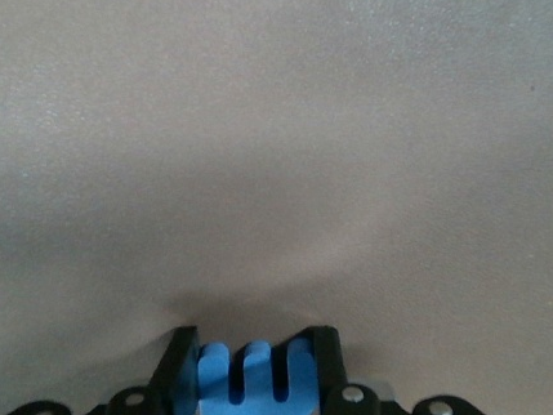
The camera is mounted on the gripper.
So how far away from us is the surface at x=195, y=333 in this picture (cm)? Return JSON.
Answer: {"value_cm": 15.8}
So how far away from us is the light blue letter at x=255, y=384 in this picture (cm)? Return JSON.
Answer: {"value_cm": 15.3}
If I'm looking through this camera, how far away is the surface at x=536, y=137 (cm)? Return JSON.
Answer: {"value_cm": 14.6}
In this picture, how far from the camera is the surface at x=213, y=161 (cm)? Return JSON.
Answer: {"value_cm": 14.8}
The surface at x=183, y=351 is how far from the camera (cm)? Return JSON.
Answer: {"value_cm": 14.7}
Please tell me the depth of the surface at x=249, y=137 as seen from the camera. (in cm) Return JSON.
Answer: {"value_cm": 14.6}
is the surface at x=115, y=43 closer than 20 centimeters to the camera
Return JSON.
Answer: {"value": true}
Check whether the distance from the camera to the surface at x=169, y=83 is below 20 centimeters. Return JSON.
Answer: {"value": true}
